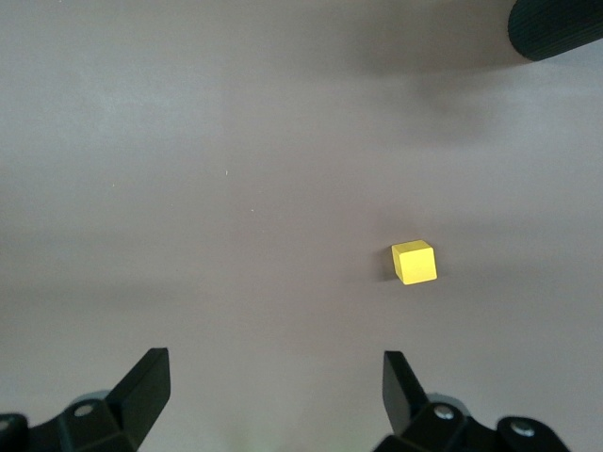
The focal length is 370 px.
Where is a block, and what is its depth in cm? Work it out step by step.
Location: (413, 256)
Edges: (411, 242), (419, 283)
Span in the image = √((419 − 411)² + (283 − 242)²) = 42 px
Physical span ≈ 6.1 cm
Distance = focal length × physical span ÷ span in the image = 370 × 6.1 ÷ 42 = 53.7 cm
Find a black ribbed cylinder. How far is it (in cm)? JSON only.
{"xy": [547, 28], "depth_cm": 42.4}
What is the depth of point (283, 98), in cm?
52.3
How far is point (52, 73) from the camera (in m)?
0.517
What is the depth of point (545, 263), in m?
0.571
